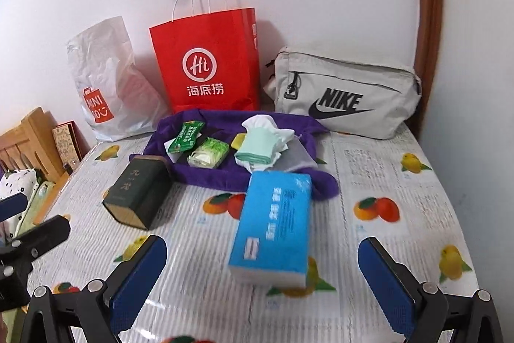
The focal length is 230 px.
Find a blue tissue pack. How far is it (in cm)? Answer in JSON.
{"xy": [271, 244], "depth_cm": 24.8}
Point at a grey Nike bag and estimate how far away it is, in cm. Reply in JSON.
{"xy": [355, 92], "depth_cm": 43.6}
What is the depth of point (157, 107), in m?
0.54
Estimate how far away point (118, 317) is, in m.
0.06
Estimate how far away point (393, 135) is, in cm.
48.9
